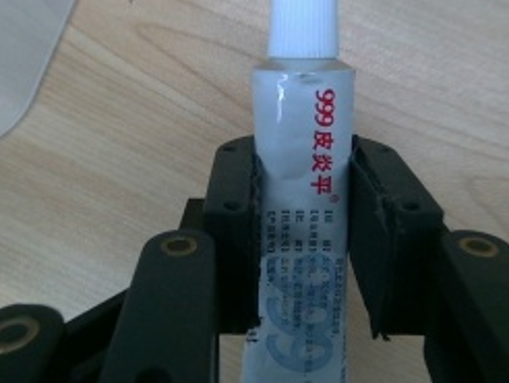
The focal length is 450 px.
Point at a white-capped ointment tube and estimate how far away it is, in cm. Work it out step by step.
Pixel: (303, 114)
Edges: (261, 183), (348, 185)
Size in the image = √((348 - 261)² + (185 - 183)²) = 87 px
Actual size ≈ 1.8 cm
Distance from the camera = focal length × actual size / size in the image = 450 × 1.8 / 87 = 9.3 cm
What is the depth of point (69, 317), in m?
0.148
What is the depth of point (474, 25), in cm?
13.1
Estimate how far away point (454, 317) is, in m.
0.065
